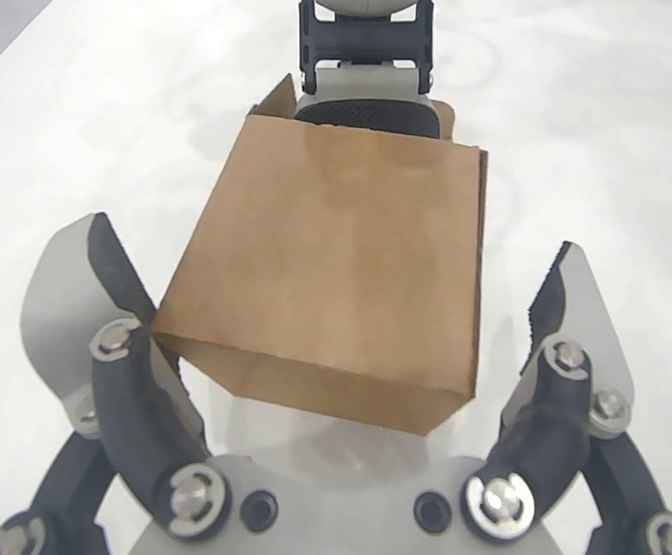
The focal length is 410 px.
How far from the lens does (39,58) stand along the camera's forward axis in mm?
289

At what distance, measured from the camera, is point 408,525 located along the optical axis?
61 mm

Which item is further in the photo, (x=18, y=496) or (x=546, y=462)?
(x=18, y=496)

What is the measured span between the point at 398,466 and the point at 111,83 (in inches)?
11.69

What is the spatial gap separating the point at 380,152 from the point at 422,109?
46 mm

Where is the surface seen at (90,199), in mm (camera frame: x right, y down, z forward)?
(-139, -44, 227)

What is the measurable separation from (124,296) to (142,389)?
24 millimetres

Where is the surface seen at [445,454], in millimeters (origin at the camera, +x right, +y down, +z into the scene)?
(42, 68, 162)

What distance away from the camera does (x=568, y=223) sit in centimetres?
20.6

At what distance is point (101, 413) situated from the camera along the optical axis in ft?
0.24

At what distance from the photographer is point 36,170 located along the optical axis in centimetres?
23.9

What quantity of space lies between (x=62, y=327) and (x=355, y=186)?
7.4 centimetres

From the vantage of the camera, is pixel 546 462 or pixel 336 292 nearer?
pixel 546 462

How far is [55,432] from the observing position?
0.568 ft

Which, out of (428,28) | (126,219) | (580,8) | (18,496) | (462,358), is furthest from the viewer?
(580,8)

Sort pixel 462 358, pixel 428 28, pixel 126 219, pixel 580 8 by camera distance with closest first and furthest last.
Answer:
pixel 462 358, pixel 428 28, pixel 126 219, pixel 580 8

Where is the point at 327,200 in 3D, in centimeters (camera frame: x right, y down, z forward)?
(-0.2, -2.1, 10.9)

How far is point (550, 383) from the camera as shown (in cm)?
7.9

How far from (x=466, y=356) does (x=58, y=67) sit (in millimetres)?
347

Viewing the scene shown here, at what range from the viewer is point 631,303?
0.609 feet

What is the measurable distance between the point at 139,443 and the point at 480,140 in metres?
0.23

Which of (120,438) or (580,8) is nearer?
(120,438)

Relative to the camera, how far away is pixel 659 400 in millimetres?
166
